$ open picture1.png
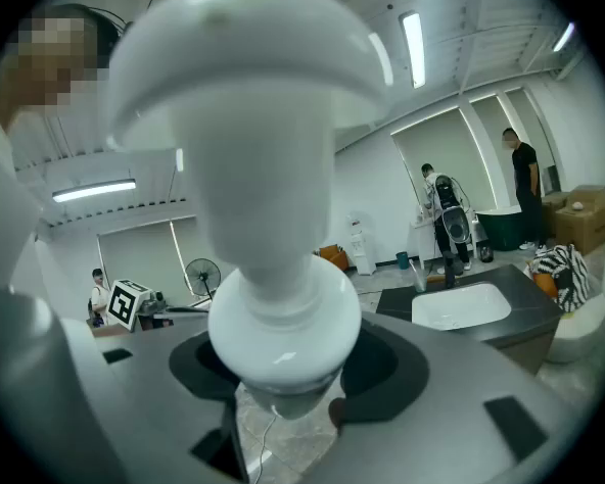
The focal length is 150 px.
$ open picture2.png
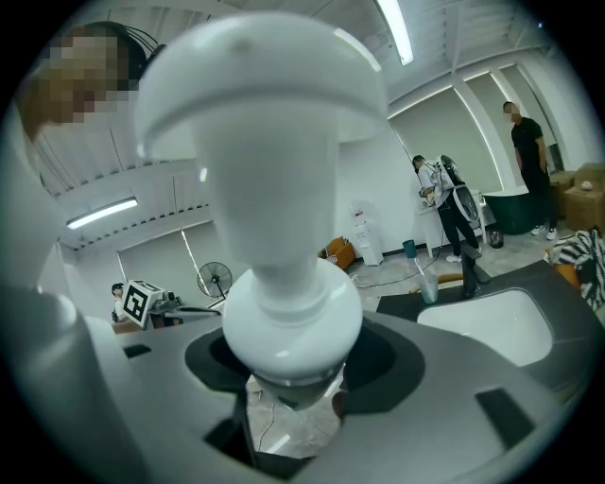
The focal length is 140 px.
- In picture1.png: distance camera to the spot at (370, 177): 286 cm.
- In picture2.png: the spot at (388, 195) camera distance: 240 cm.
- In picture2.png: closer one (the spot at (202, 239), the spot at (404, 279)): The spot at (404, 279).
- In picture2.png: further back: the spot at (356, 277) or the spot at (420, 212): The spot at (356, 277).
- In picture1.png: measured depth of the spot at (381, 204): 286 cm.
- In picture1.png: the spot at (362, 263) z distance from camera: 303 cm.
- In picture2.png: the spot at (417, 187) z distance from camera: 203 cm.
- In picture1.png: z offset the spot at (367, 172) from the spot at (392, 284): 62 cm.
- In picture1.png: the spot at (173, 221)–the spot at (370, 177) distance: 457 cm.
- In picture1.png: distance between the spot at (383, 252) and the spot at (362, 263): 54 cm.
